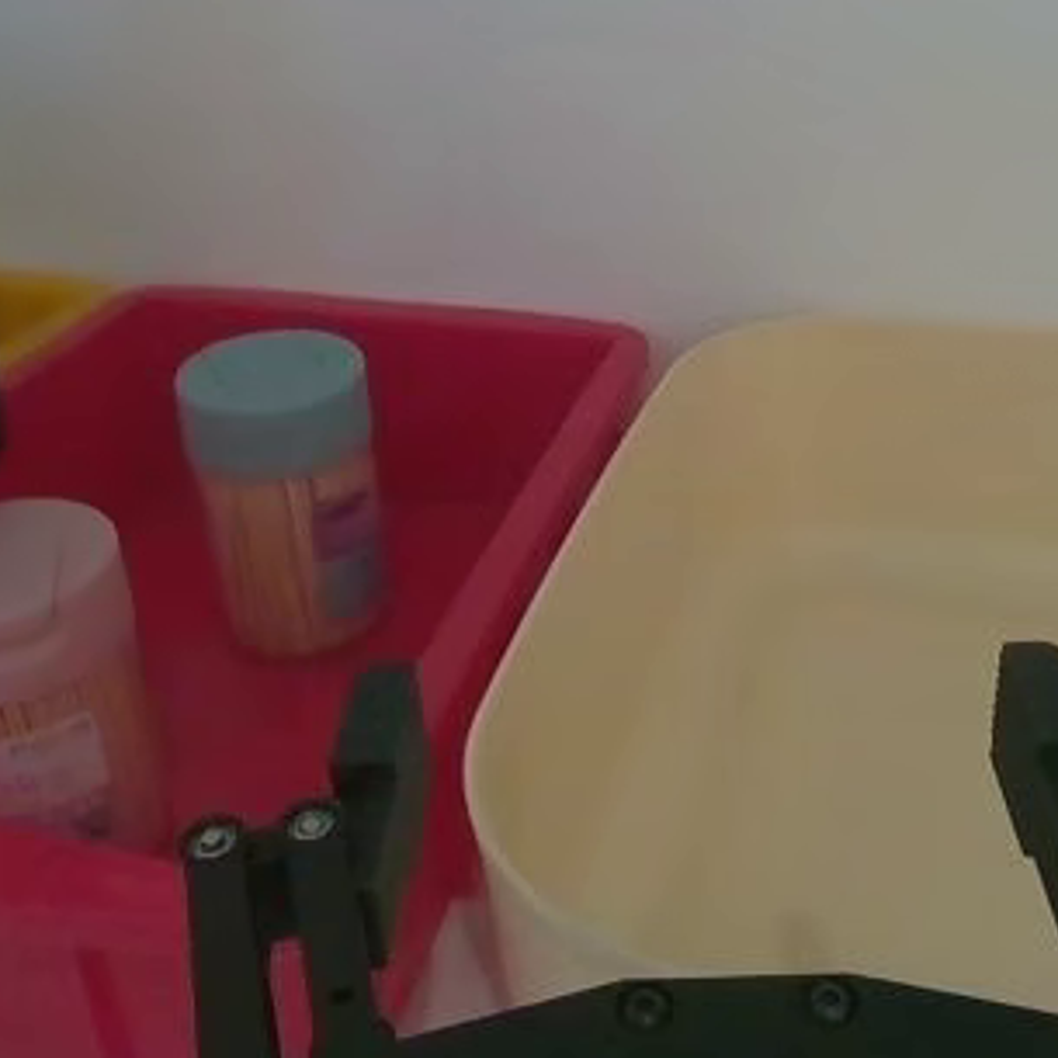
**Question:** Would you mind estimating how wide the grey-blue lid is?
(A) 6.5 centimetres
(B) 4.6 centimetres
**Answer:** B

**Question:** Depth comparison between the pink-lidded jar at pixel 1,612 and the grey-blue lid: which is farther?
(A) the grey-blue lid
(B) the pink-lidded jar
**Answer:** A

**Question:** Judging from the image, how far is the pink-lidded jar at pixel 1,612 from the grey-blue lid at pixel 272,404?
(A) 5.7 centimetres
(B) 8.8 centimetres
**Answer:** B

